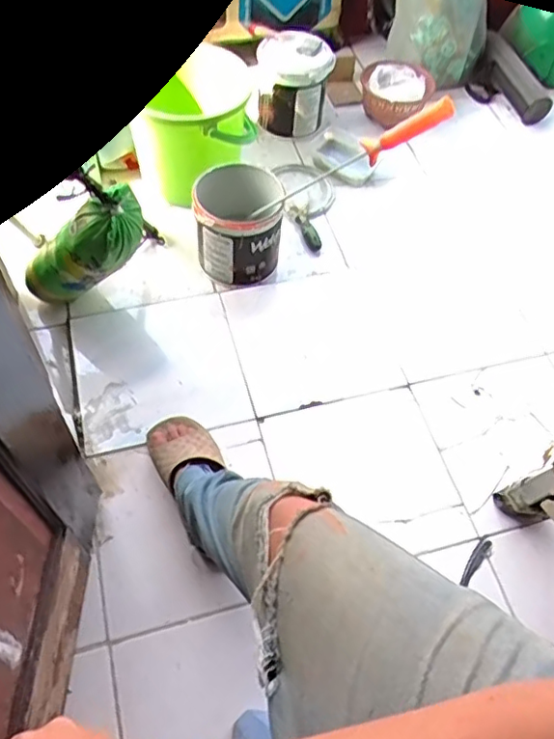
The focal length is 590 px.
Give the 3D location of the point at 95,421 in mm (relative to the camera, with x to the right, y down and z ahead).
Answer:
(-324, 92, 1055)

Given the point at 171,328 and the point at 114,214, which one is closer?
the point at 114,214

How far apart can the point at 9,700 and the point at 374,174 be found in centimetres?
135.6

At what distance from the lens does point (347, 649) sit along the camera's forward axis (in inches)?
15.61

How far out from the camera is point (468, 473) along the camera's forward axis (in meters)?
1.022

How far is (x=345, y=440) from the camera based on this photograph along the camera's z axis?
3.436 feet

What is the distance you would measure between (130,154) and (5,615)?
1.175m

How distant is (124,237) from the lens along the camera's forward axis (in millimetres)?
990

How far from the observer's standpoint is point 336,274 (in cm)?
137.8

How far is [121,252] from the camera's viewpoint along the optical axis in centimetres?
100.1

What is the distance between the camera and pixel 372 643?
1.278 ft

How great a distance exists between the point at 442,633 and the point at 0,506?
1.398 ft

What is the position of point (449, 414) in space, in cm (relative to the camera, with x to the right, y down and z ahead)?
(31.5, 8.2, 108.4)

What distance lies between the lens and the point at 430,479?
101.6 cm

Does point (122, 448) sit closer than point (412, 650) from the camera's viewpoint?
No

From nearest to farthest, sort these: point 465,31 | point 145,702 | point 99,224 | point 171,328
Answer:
1. point 145,702
2. point 99,224
3. point 171,328
4. point 465,31

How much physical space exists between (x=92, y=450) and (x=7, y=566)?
429 mm

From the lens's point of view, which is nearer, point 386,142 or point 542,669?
point 542,669

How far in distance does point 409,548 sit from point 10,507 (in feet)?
2.041

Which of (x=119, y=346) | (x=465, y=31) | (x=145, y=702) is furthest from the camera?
(x=465, y=31)

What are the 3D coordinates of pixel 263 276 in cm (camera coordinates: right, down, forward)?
(-2.9, -20.7, 131.6)

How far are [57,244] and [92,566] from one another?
1.784ft

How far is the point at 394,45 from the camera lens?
71.20 inches
